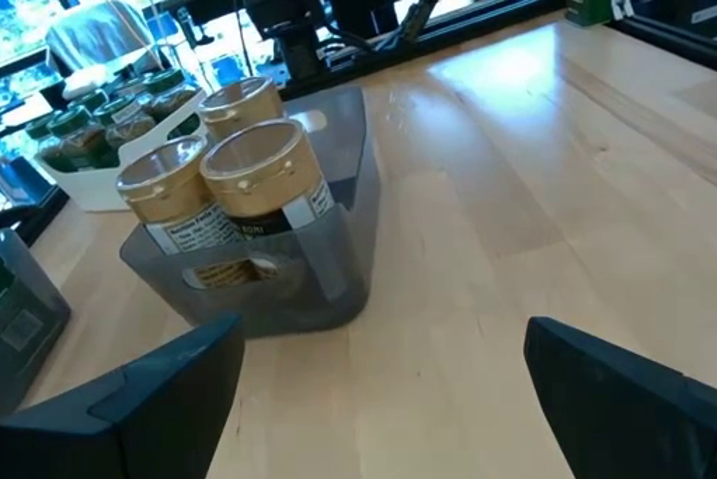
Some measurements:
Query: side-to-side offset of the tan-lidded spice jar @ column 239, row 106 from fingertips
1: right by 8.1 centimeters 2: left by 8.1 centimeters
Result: 2
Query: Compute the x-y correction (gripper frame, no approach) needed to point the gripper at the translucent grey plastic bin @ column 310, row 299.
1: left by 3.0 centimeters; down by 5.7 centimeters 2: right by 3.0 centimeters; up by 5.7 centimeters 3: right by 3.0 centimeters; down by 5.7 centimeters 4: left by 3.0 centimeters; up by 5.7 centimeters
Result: 1
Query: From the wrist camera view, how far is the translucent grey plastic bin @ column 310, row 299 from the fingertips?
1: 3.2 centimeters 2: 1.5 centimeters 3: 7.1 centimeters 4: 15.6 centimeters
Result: 4
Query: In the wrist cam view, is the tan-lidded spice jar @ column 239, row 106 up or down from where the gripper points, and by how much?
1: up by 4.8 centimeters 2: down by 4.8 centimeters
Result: 1
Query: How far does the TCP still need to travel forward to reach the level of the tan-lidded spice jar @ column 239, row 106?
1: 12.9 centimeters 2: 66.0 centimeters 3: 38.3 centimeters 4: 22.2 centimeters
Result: 4
